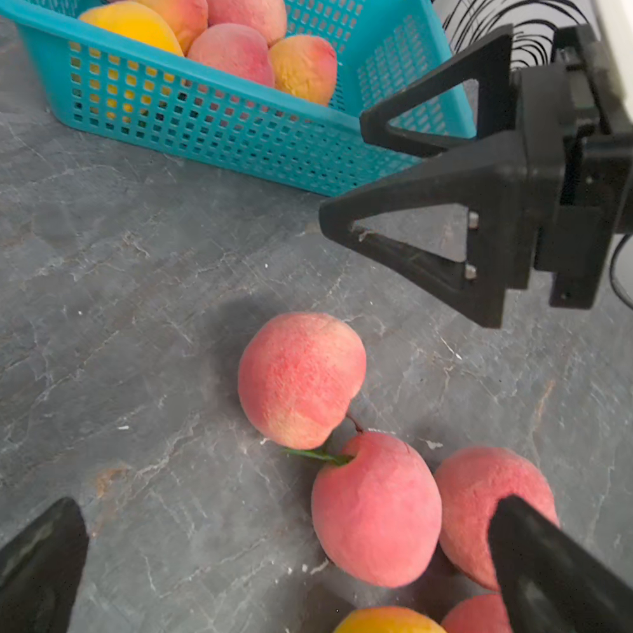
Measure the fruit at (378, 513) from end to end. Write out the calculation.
Physical size ≈ 7.1 cm
Edge pixels: (333, 562), (426, 464)
Size in the image = √((426 − 333)² + (562 − 464)²) = 135 px
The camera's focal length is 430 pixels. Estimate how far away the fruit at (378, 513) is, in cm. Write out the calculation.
Distance = focal length × physical size ÷ size in the image = 430 × 7.1 ÷ 135 = 22.6 cm
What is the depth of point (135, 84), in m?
0.275
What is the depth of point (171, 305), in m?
0.294
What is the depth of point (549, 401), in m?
0.406
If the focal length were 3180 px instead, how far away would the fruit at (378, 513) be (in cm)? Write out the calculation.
Distance = focal length × physical size ÷ size in the image = 3180 × 7.1 ÷ 135 = 167.2 cm
